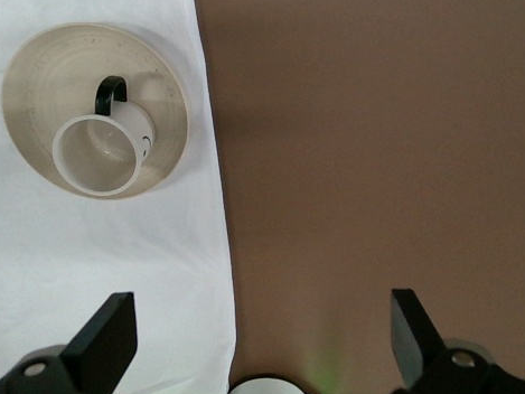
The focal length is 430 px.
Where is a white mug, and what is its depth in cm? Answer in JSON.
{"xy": [100, 150], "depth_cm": 56.0}
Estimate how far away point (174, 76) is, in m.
0.532
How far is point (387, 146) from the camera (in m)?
0.575
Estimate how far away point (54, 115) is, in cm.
54.4
